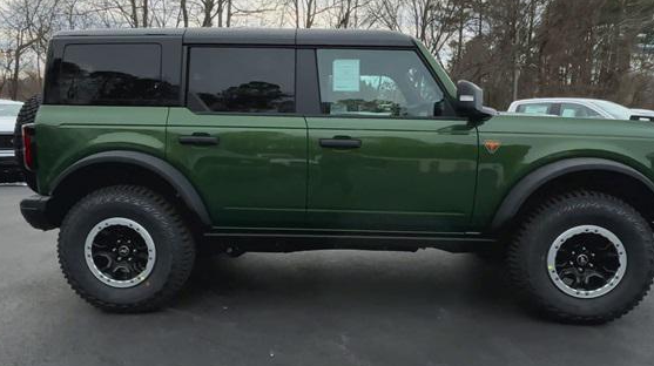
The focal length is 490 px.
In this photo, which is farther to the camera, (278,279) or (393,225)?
(278,279)

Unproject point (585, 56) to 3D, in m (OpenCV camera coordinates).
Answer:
(15.18, -7.42, 28.51)

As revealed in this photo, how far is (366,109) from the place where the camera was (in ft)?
11.2

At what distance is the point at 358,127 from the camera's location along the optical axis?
3.32 m

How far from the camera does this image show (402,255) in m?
5.05

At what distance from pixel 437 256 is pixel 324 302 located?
5.64 ft

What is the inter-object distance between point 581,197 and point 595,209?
4.9 inches

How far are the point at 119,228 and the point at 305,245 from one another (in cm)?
131

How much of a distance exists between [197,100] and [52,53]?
3.58ft

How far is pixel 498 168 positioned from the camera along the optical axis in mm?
3277

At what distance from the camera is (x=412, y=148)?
10.8 ft

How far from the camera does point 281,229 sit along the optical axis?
353 cm

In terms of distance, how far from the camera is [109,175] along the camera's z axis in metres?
3.62

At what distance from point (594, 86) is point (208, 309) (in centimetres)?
3112

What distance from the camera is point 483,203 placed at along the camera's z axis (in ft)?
10.9

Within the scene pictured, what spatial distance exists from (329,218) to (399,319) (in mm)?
861

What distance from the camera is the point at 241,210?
3.47m

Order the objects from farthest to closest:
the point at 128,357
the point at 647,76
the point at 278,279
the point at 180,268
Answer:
the point at 647,76 > the point at 278,279 > the point at 180,268 > the point at 128,357

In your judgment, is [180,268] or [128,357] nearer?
[128,357]

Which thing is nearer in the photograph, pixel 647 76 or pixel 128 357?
pixel 128 357

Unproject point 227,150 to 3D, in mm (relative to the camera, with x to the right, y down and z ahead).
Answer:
(-674, -219, 3358)

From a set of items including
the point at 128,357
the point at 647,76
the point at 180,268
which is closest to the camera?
the point at 128,357

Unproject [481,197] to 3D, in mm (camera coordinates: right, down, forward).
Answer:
(1053, 100, 3320)
